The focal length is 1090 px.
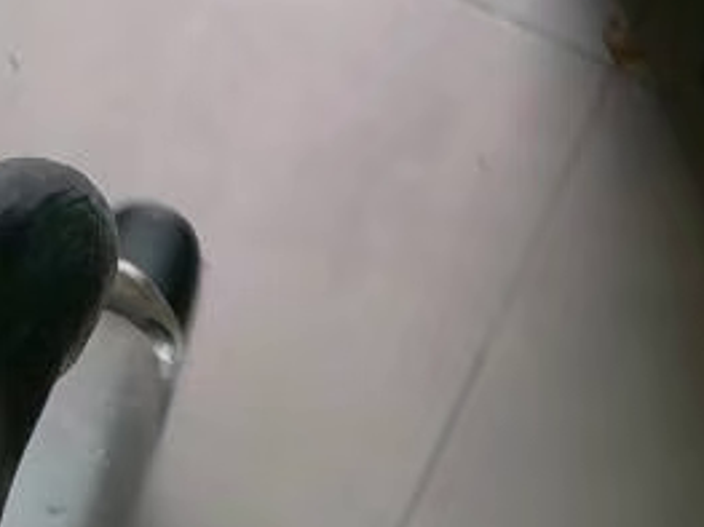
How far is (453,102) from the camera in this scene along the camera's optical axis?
25.60 inches

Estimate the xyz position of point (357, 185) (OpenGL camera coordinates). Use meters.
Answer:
(0.002, 0.047, -0.657)

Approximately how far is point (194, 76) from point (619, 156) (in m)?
0.263

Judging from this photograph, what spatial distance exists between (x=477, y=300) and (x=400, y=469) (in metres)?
0.116

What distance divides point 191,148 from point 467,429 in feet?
0.799

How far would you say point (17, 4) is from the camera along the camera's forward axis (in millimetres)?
621

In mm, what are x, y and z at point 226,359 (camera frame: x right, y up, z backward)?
(-78, -58, -671)

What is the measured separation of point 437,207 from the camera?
66.2cm

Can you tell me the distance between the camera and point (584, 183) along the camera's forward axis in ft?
2.179

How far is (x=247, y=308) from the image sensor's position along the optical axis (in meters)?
0.667

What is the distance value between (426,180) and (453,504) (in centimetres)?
20.5

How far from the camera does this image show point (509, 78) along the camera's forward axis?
64.9cm

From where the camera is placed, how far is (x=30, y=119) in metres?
0.635

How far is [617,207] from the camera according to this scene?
26.32 inches

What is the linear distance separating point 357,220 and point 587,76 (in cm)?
16.5

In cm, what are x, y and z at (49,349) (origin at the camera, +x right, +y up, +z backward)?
(-2.6, -0.7, -9.5)

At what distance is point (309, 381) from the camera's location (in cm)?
67.7

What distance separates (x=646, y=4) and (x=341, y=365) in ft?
0.938
